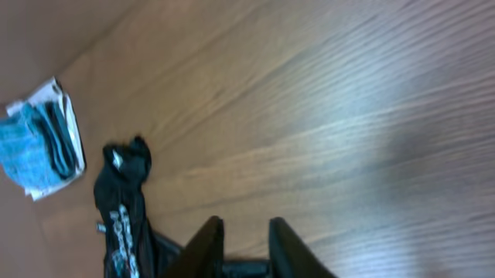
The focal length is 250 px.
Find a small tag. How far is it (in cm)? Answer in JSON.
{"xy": [100, 226], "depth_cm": 68.5}
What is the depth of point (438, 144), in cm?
31.8
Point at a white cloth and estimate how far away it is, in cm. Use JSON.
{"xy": [49, 93], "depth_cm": 68.7}
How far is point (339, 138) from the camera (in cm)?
37.3
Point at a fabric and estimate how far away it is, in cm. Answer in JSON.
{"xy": [36, 150], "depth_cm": 66.2}
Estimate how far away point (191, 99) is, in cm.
49.4
